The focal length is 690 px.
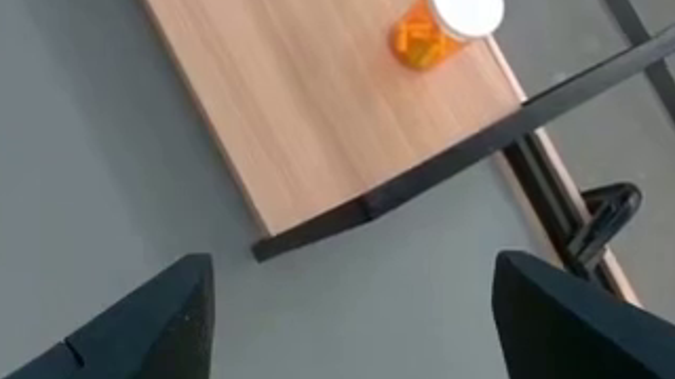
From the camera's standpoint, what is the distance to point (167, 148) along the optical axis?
1.375ft

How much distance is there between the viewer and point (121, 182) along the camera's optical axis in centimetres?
40.6

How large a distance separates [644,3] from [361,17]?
1500 millimetres

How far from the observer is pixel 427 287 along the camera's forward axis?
0.46 meters

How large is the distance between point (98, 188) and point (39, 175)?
0.111 ft

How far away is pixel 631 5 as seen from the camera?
5.518 ft

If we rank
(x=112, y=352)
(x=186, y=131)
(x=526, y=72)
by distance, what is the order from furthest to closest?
(x=526, y=72)
(x=186, y=131)
(x=112, y=352)

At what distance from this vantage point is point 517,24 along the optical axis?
155.6 cm

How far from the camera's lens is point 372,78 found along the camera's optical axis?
0.43 m

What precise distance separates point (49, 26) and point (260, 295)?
0.21 metres

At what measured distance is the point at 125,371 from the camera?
6.9 centimetres

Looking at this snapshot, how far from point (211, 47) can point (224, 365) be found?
187 mm

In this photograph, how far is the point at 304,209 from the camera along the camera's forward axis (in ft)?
1.29

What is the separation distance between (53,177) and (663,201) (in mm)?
1492

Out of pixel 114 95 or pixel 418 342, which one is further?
pixel 418 342

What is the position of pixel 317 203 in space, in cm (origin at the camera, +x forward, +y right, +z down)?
(39.8, -1.2, 0.8)

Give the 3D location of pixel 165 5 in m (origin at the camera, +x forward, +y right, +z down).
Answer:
(0.391, -0.100, -0.107)

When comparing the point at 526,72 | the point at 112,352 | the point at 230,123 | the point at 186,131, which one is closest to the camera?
the point at 112,352

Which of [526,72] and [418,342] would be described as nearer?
[418,342]

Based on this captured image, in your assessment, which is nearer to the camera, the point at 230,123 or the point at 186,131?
the point at 230,123

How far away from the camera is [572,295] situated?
89 millimetres

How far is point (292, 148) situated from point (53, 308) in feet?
0.53

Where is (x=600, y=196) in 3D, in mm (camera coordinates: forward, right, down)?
(503, 187, 5)
